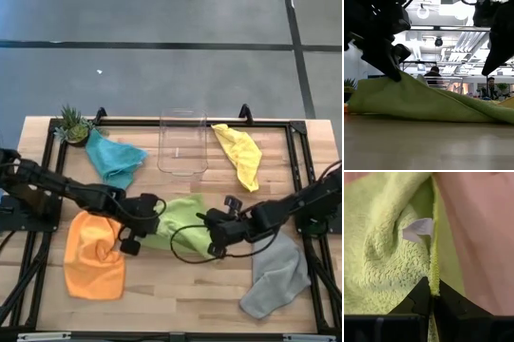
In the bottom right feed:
Prompt: Range to the point at 358,245?
Options: 18cm | 8cm
Response: 18cm

Prompt: The white tag near 419,228 further away than the point at 496,222?
Options: No | Yes
Response: No

Prompt: Work out how far the point at 425,282 is from the camera's viewpoint.
Options: 33cm | 5cm | 18cm | 9cm
Response: 9cm

Prompt: Between the point at 394,278 and the white tag near 419,228, how far is it?
Options: 6cm | 8cm
Response: 6cm

Prompt: How far off is the point at 373,327 from whoever took this picture, in centimetres? Round it.
Response: 3cm.

Prompt: For this photo, is the point at 394,278 or the point at 400,213 closer to the camera?
Options: the point at 400,213 | the point at 394,278
Response: the point at 394,278

